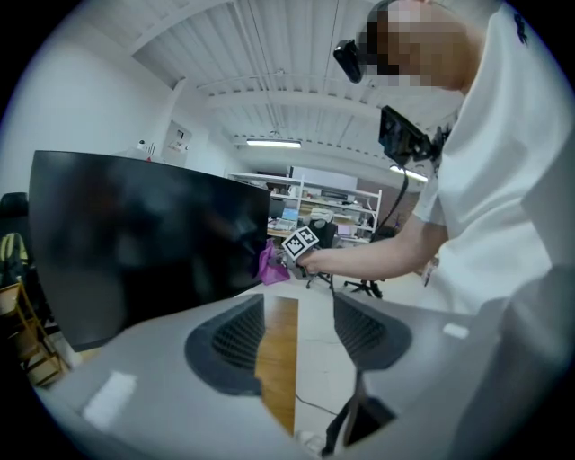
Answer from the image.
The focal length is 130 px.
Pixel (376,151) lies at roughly 100.4 inches from the camera.
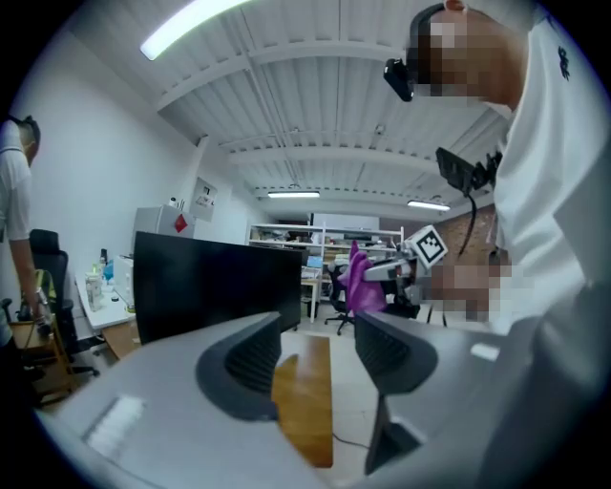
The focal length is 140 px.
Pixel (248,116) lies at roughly 55.2 inches from the camera.
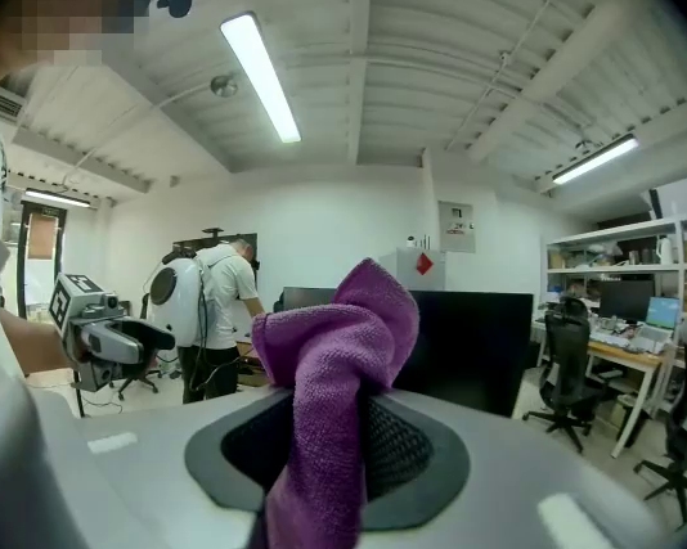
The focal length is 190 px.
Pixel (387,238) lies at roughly 84.7 inches from the camera.
